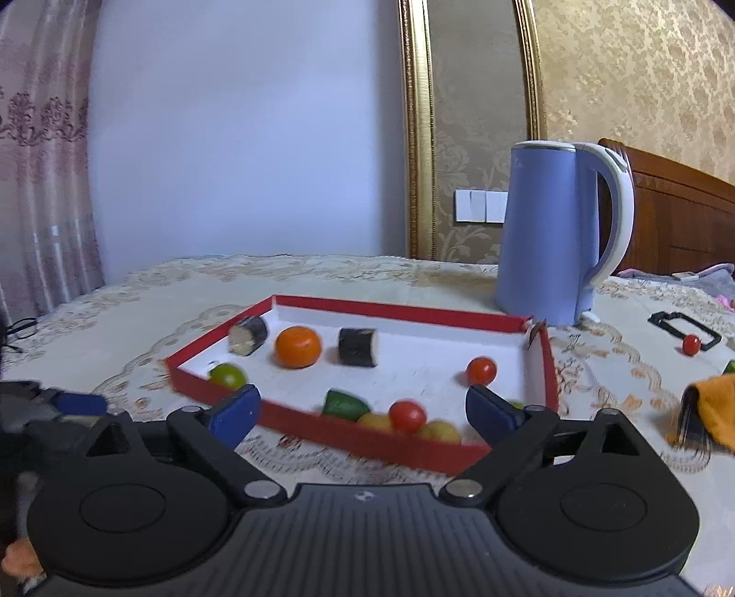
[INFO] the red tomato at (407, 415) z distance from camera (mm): 219
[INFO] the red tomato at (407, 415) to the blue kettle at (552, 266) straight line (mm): 281
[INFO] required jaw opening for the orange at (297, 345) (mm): 44
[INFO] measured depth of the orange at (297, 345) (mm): 315
